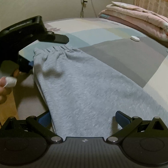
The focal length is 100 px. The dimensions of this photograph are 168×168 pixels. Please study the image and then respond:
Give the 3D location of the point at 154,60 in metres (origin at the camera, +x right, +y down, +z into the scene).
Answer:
(0.293, -0.101, 0.315)

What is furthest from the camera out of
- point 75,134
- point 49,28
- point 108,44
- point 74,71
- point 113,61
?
point 49,28

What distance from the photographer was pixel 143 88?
200 millimetres

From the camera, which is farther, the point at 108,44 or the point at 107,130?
the point at 108,44

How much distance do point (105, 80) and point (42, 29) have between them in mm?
154

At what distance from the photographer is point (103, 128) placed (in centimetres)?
13.5

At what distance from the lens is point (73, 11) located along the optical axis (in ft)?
4.078

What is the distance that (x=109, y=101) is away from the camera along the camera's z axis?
0.168 m

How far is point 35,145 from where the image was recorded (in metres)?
0.044

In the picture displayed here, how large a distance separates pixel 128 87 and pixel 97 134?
0.114 meters

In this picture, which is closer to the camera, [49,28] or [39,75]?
[39,75]

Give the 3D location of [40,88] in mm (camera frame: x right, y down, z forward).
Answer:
(-87, 8, 177)

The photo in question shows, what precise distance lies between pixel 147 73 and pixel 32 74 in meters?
0.325

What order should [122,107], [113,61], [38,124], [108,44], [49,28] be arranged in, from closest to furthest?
1. [38,124]
2. [122,107]
3. [113,61]
4. [108,44]
5. [49,28]

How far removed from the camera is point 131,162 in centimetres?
3.1

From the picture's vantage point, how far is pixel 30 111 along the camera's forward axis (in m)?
0.156

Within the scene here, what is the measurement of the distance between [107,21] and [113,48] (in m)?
0.659

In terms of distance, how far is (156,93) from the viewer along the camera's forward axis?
0.635 feet

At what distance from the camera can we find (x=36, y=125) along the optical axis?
69 mm

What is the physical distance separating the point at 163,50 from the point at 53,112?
71.8cm

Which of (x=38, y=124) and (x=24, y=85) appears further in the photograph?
(x=24, y=85)

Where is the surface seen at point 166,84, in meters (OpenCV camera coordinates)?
(0.261, -0.003, 0.222)

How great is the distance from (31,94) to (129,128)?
188 mm
